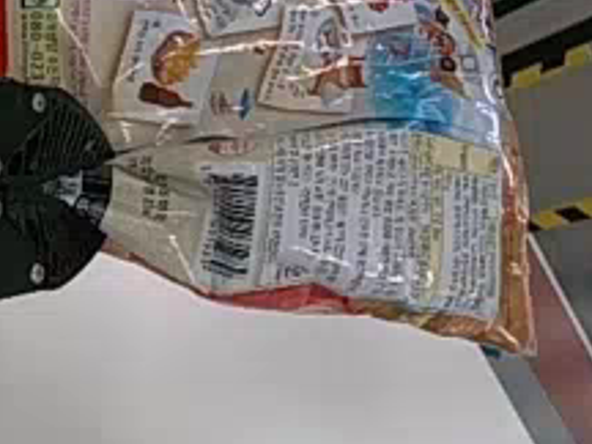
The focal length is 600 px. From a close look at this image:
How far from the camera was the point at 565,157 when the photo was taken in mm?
2181

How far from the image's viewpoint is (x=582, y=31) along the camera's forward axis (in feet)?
4.00

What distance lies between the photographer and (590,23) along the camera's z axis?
120.8 centimetres

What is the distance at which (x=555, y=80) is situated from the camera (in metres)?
2.03

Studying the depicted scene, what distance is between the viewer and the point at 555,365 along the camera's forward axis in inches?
131.90
